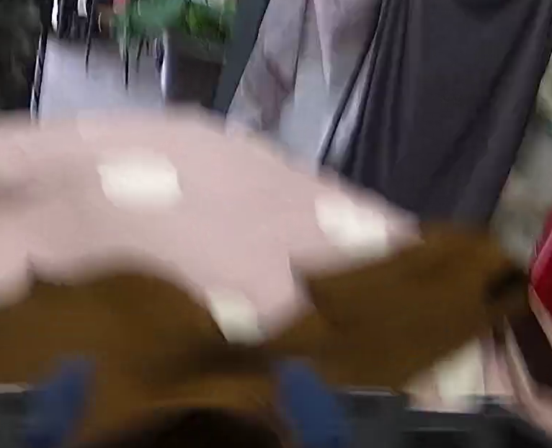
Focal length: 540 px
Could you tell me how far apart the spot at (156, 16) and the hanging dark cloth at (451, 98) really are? 1.56 m
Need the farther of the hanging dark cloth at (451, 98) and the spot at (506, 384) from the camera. the hanging dark cloth at (451, 98)
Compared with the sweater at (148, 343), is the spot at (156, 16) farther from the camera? yes
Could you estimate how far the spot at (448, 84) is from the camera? 1.32 m
